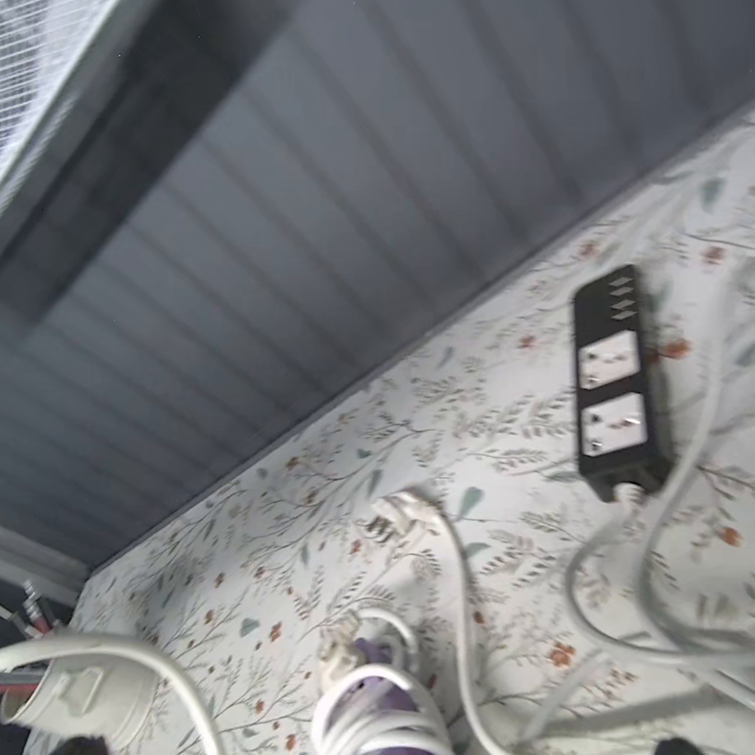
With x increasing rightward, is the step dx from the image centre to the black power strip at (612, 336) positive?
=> yes
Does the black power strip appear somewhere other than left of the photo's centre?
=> yes
